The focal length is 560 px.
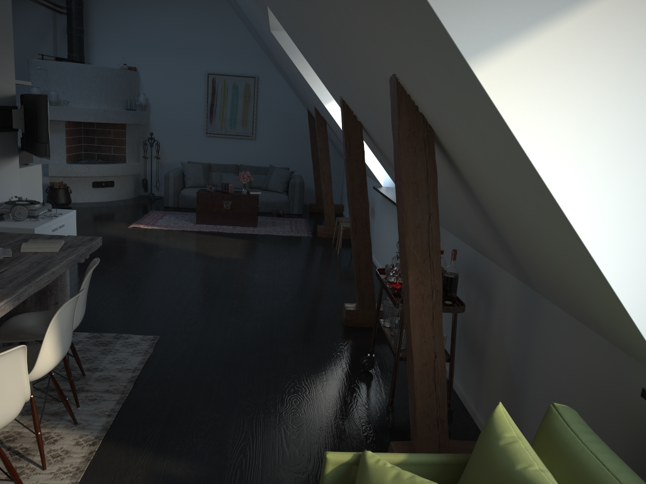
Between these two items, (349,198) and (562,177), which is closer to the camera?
(562,177)

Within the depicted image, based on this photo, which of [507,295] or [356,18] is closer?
[356,18]

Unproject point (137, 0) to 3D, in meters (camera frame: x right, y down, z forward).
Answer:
(-3.38, -4.40, 10.17)

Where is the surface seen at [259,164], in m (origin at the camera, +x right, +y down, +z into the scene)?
(-1.24, -1.52, 10.97)

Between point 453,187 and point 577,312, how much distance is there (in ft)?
2.78

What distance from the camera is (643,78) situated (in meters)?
1.49

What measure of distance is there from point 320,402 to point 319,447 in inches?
18.7

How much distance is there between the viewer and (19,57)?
1007 centimetres

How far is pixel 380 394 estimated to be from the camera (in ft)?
11.6

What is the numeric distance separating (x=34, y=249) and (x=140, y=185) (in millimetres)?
7870

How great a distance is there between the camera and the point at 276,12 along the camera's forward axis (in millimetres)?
4522

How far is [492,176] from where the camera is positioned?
1963 millimetres

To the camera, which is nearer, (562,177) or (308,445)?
(562,177)

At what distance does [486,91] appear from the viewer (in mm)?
1465

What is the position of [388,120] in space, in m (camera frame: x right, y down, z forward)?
(0.37, -0.68, 3.14)

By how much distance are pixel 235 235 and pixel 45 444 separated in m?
5.24

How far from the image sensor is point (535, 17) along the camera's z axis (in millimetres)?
1434

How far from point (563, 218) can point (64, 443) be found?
2551mm

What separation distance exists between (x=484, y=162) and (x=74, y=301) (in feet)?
6.33

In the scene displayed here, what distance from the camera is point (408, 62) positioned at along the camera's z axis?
194 centimetres

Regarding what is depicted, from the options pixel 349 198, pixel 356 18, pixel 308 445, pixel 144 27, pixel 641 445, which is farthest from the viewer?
pixel 144 27

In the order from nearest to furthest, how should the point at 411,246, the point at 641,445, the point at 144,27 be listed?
1. the point at 641,445
2. the point at 411,246
3. the point at 144,27

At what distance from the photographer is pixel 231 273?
6.00 meters
